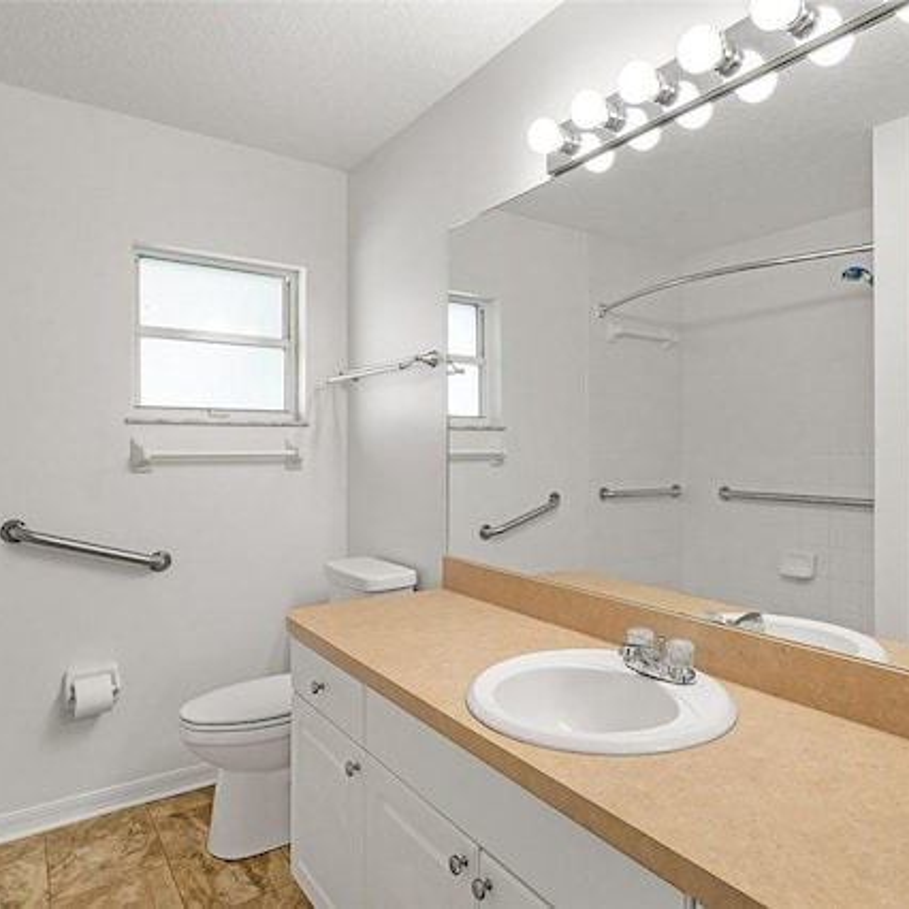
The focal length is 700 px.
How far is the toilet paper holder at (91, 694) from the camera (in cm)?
227.5
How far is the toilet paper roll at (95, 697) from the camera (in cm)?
224.4
